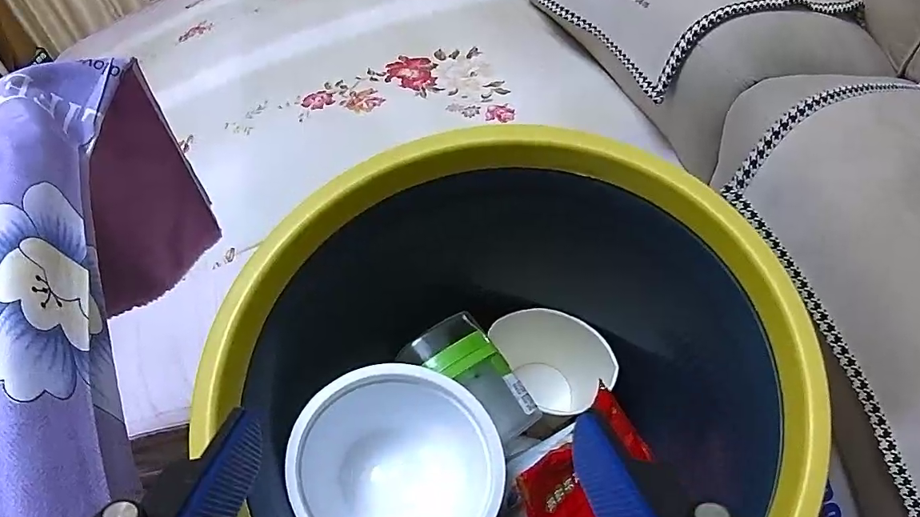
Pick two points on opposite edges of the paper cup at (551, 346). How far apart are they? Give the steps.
Actual size ≈ 6.9 cm
Edge pixels: (523, 309), (593, 401)
Size in pixels = √((593 - 523)² + (401 - 309)²) = 116 px
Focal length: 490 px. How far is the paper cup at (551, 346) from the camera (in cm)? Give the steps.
Depth = focal length · actual size / size in pixels = 490 · 6.9 / 116 = 29.1 cm
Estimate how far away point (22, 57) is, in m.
1.718
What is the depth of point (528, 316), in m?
0.288
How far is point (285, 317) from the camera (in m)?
0.201
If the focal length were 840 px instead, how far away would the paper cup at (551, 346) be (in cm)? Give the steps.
Depth = focal length · actual size / size in pixels = 840 · 6.9 / 116 = 50.0 cm
